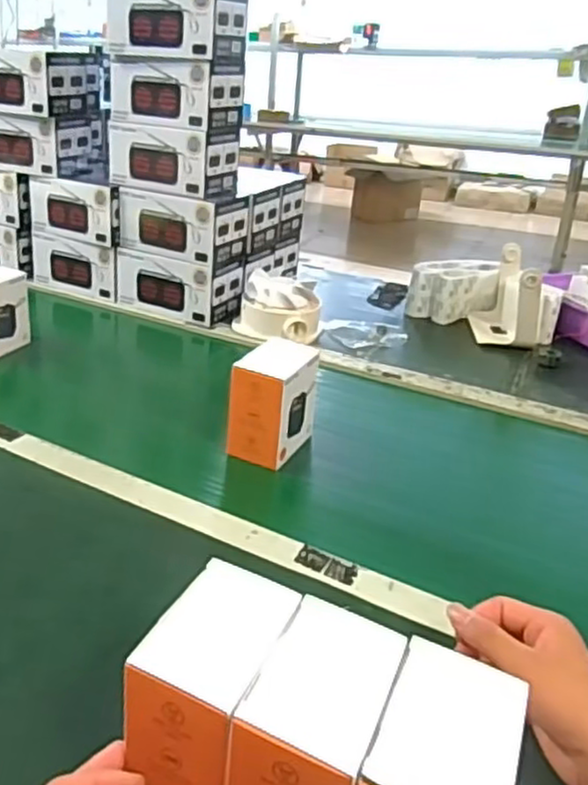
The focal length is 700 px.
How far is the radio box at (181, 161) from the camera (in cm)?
115.4
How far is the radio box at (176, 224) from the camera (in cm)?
117.1
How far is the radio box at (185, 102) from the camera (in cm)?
111.8
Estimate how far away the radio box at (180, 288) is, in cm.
119.9
